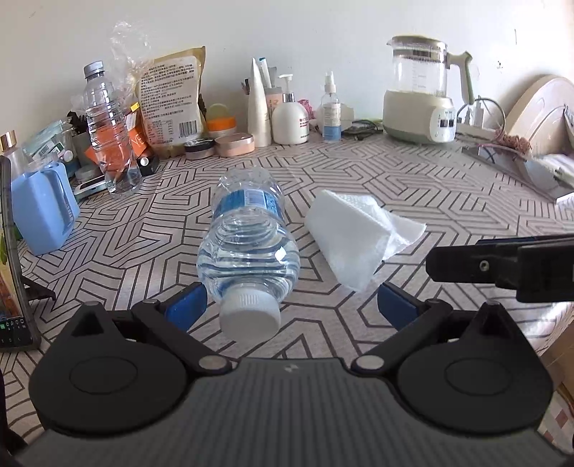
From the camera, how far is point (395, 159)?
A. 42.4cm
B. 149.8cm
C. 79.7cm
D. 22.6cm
A

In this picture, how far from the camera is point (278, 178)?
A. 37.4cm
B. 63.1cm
A

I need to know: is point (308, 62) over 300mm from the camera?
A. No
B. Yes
B

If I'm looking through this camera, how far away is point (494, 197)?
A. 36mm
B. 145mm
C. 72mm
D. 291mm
D

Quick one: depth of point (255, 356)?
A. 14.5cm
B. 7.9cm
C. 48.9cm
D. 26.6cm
A

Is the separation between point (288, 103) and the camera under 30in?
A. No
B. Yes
B

